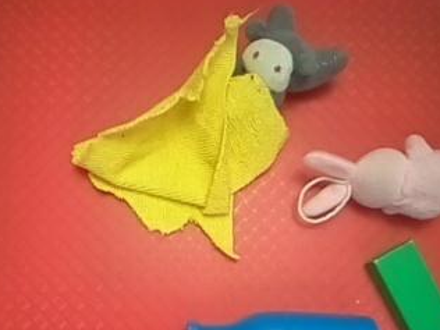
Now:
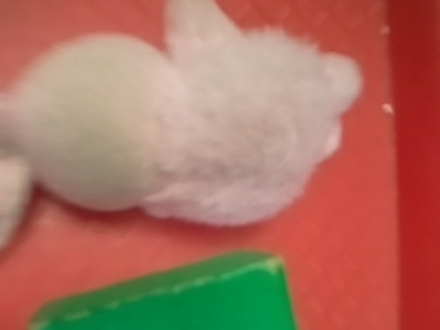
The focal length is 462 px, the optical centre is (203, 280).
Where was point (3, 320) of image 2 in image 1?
[328, 248]
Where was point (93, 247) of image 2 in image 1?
[363, 222]
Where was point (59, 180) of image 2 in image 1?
[366, 194]
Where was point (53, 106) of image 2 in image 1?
[371, 170]
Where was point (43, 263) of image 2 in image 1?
[344, 227]
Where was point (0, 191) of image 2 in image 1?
[342, 198]
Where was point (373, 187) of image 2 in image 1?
out of view
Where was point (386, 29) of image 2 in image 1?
out of view
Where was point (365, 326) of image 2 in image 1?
out of view
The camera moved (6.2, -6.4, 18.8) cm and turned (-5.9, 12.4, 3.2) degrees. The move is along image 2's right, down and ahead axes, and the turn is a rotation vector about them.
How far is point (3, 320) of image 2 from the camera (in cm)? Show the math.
Match in image 1: (328, 248)
Lens distortion: small
Without the rotation = (328, 248) rotated by (5.9, -12.4, -3.2) degrees = (223, 197)
Parallax in x = 223 - 3 = 220 px
Pixels from centre = 223 - 203 = 20 px
Depth = (focal length · move right - pixels from centre · move ahead) / parallax = (462 · 6.2 - 20 · 18.8) / 220 = (2864.4 - 376) / 220 = 2488.4 / 220 = 11.3 cm
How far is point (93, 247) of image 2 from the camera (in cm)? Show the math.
Match in image 1: (363, 222)
Lens distortion: small
Without the rotation = (363, 222) rotated by (5.9, -12.4, -3.2) degrees = (255, 171)
Parallax in x = 255 - 93 = 162 px
Pixels from centre = 255 - 203 = 52 px
Depth = (focal length · move right - pixels from centre · move ahead) / parallax = (462 · 6.2 - 52 · 18.8) / 162 = (2864.4 - 977.6) / 162 = 1886.8 / 162 = 11.6 cm
